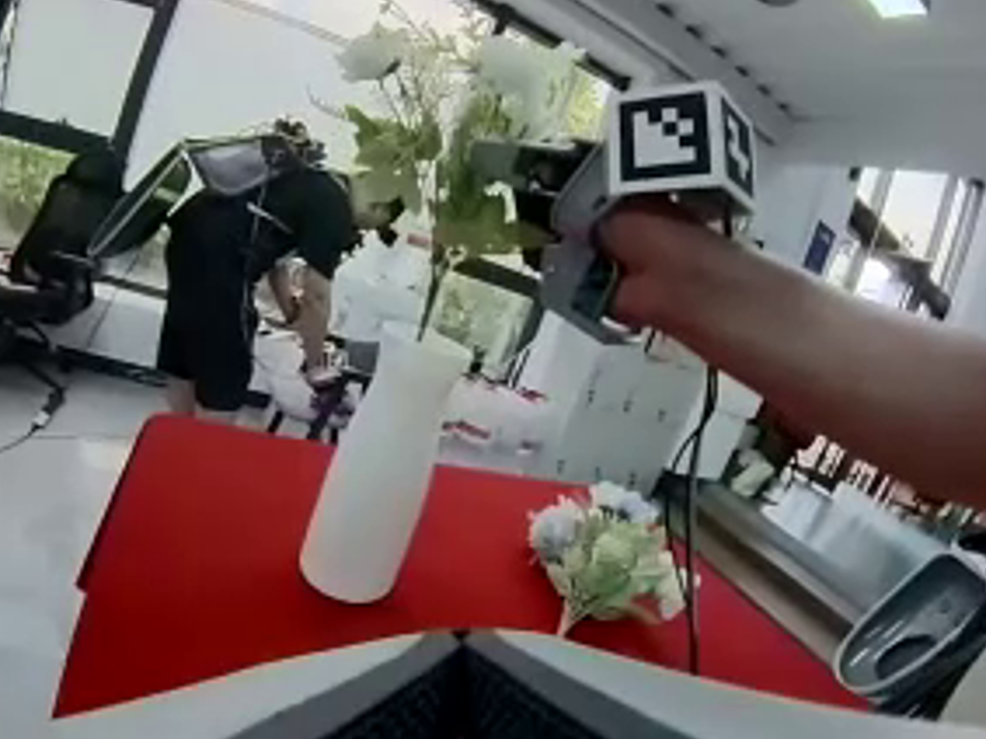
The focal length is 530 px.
From the image, the width of the vase at (388, 468) is estimated at 0.083 m.
